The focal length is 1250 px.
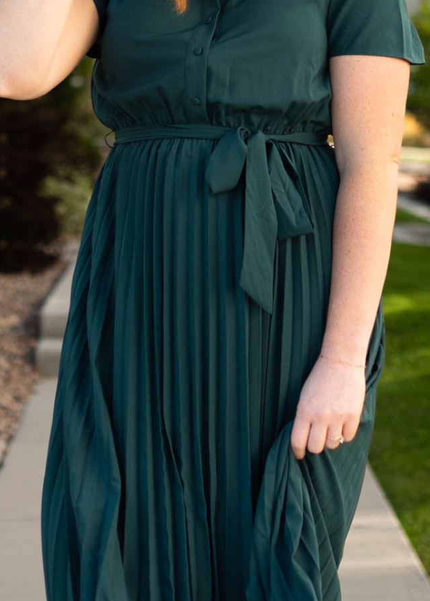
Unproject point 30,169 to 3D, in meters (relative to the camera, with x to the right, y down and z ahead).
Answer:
(-1.37, -0.98, 9.26)

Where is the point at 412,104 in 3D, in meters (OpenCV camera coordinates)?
(3.69, -3.67, 23.21)

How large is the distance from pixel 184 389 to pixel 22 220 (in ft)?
24.3

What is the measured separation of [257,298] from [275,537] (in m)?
0.36

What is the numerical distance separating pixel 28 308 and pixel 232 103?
6248 millimetres

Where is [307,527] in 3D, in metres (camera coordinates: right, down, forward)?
(0.14, 0.35, 1.93)

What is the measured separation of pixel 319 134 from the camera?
204cm

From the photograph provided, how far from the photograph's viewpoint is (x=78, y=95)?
14.2 metres

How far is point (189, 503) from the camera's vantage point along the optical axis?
6.41 feet

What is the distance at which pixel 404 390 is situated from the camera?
6.67 metres

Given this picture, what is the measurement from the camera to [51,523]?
1.97 m

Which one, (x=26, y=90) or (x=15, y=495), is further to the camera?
(x=15, y=495)

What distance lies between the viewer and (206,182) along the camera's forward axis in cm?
195

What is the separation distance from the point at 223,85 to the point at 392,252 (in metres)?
11.0

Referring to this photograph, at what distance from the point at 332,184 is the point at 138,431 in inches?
20.0

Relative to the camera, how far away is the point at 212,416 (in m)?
1.96

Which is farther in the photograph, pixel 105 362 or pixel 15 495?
pixel 15 495

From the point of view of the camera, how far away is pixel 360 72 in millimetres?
1931

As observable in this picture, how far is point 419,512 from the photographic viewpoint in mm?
4712

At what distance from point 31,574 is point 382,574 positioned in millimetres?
1124
